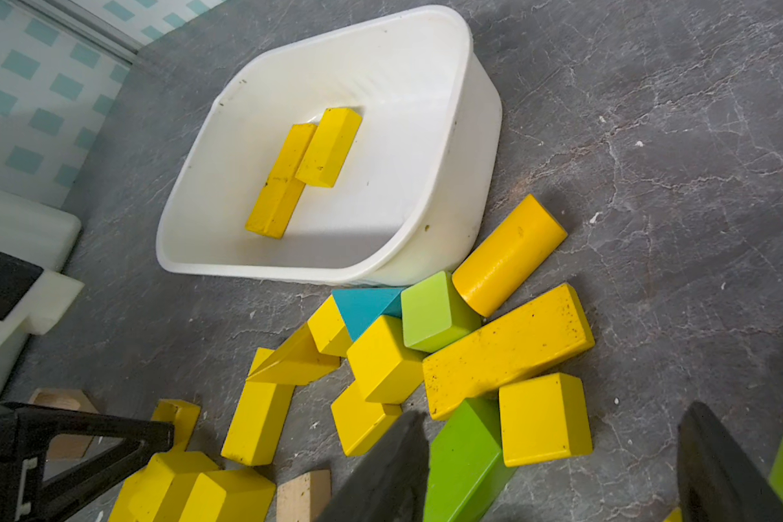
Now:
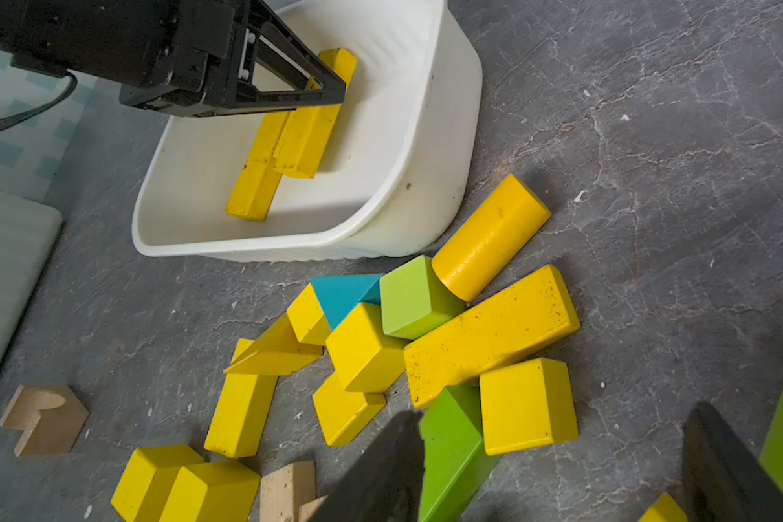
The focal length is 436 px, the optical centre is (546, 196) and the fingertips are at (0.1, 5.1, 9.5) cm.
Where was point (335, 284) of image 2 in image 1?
[356, 296]
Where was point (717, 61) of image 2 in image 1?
[728, 93]
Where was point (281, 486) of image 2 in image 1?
[298, 495]
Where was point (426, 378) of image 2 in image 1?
[445, 391]
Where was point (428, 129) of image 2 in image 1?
[449, 173]
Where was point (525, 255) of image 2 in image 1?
[542, 273]
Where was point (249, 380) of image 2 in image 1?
[268, 388]
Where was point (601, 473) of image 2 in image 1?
[615, 488]
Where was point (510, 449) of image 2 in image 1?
[527, 462]
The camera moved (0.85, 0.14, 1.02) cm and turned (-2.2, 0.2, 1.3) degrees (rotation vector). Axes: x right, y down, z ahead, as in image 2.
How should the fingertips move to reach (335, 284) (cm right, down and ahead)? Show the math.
Match in image 1: (356, 296)
Lens distortion: small
Without the rotation = (356, 296) rotated by (2.2, -0.2, -1.3) degrees = (358, 283)
Shift in x = 358 − 335 = 23 px
Pixels from centre = 358 − 546 = -188 px
Depth = (focal length × move right − pixels from centre × move ahead) / shift = (436 × 0.85 − (-188) × 1.02) / 23 = (370.6 − (-191.76)) / 23 = 562.36 / 23 = 24.5 cm
Right of the camera ≈ -11.9 cm
Down from the camera ≈ 4.6 cm
From the fingertips = (right, down, depth) − fingertips = (-11.9, 4.6, 24.5) − (0.1, 5.1, 9.5) = (-12.0, -0.5, 15.0) cm
Between the fingers? no
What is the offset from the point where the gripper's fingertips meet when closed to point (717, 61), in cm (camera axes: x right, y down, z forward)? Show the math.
Match in image 1: (728, 93)
Lens distortion: small, but non-square pixels can throw off triangulation
Estimated depth ≈ 22.4 cm
Right of the camera ≈ 8.8 cm
Down from the camera ≈ -6.5 cm
From the fingertips = (right, down, depth) − fingertips = (8.8, -6.5, 22.4) − (0.1, 5.1, 9.5) = (8.7, -11.6, 12.9) cm
Between the fingers? no
